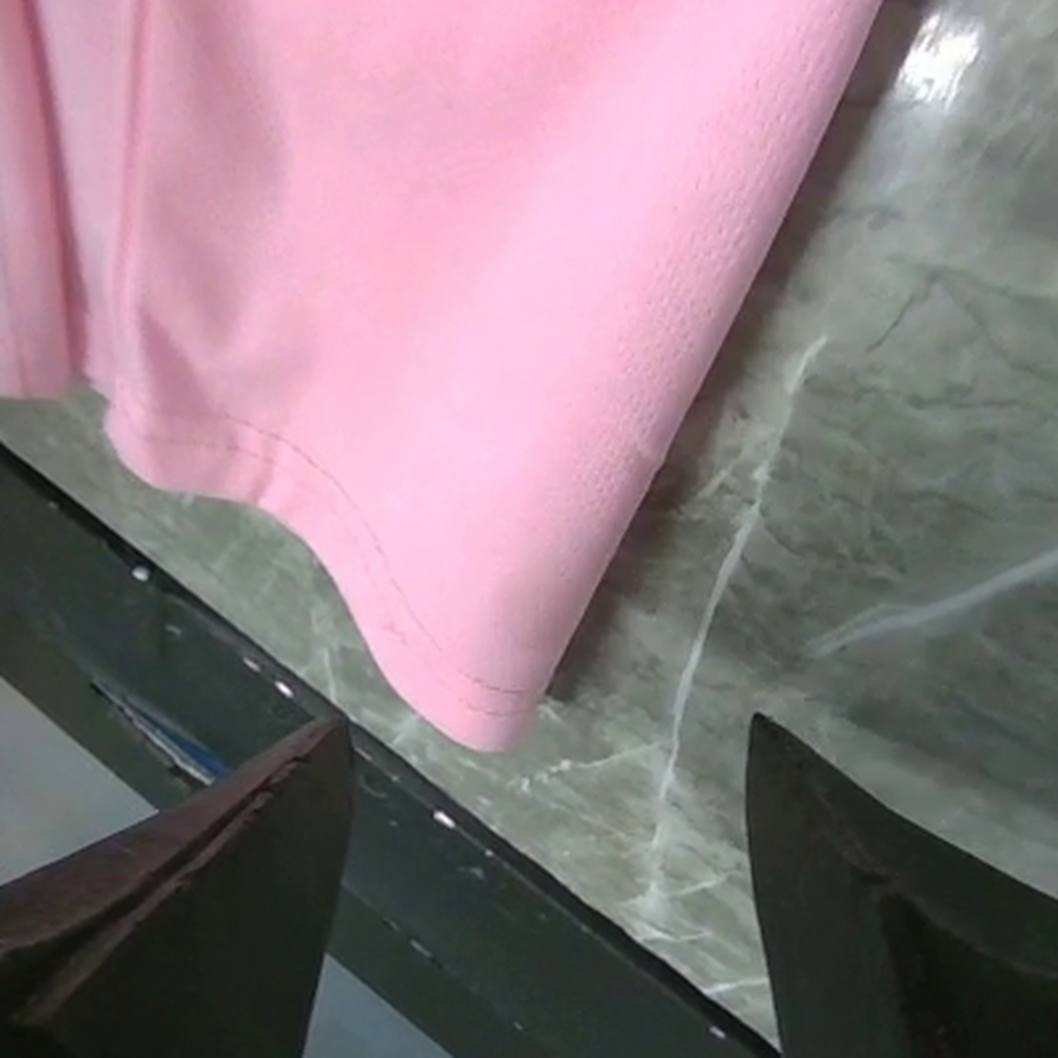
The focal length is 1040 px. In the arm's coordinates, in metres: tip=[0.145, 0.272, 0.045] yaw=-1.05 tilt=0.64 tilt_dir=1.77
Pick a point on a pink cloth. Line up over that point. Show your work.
Pink cloth: pixel (392, 260)
Spot straight below the gripper: (665, 622)
Offset right in the image ≈ -0.050 m
Offset up in the image ≈ 0.051 m
Image right, in the arm's axes = (cos(yaw), sin(yaw)) = (cos(-1.05), sin(-1.05)) = (0.498, -0.867)
Image up, in the arm's axes = (-sin(yaw), cos(yaw)) = (0.867, 0.498)
Move = offset right × image right + offset up × image up = -0.050 × (0.498, -0.867) + 0.051 × (0.867, 0.498) = (0.019, 0.069) m
Target = tip + move = (0.145, 0.272) + (0.019, 0.069) = (0.164, 0.341) m
Distance to move = √(0.019² + 0.069²) = 0.072 m
Lined up to begin with (within 0.02 m)? 0.072 ≥ 0.02, so no
